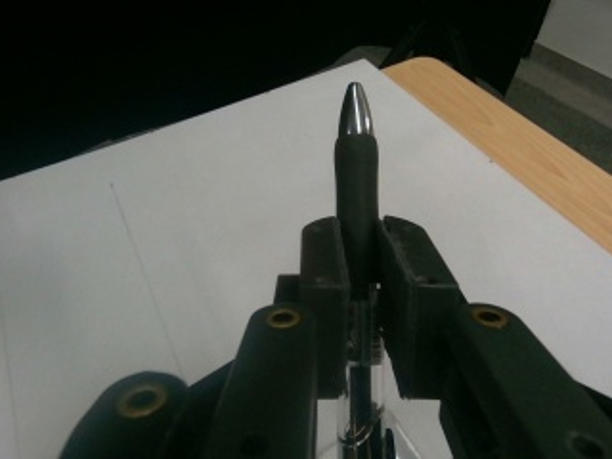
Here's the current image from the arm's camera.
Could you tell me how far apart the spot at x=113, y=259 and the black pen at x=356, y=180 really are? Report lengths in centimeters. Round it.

26 centimeters.

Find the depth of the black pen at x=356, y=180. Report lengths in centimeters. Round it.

10 centimeters.

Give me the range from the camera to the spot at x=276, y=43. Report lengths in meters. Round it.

0.68 meters.

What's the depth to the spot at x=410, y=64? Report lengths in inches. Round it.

20 inches.

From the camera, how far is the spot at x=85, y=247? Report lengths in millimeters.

319 millimeters.

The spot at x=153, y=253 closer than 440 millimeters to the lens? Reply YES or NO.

YES.

